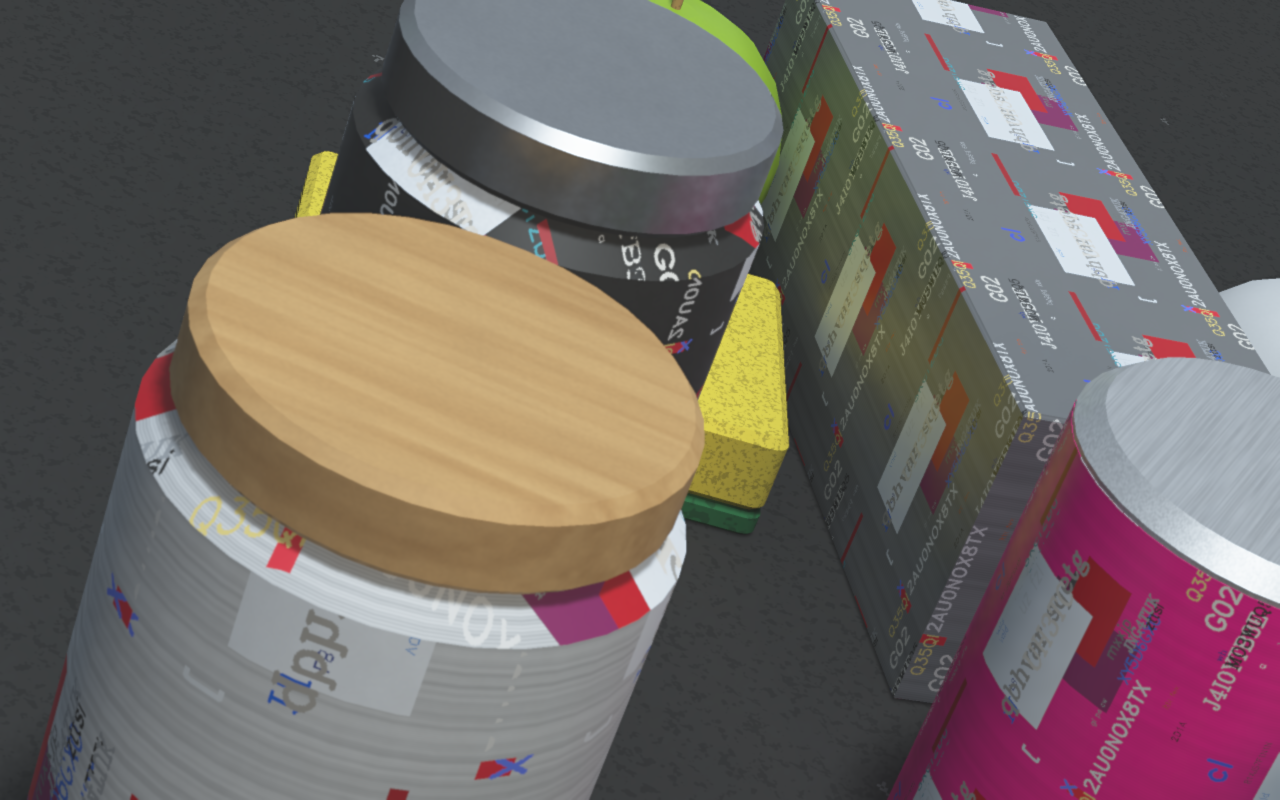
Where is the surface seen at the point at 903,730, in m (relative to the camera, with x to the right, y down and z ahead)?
(0.053, 0.066, 0.584)

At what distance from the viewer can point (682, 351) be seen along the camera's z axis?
47.8 cm

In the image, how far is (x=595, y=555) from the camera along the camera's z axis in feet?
1.267

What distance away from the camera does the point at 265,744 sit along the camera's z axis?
0.390 meters

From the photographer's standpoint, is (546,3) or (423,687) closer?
(423,687)

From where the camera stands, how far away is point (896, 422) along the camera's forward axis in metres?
0.612

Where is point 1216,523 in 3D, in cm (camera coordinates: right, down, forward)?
(9.2, 2.0, 46.3)

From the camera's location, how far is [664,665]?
576 mm

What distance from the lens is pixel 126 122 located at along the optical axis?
2.269 ft

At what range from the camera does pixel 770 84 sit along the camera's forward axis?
68.8cm

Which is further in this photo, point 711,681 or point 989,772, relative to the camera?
point 711,681

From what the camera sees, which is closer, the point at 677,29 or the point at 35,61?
the point at 677,29

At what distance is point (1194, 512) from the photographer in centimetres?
46.3

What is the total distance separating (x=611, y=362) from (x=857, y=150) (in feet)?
0.833

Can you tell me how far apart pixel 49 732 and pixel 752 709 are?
18.1cm

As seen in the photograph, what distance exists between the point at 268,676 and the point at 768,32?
1.659 feet
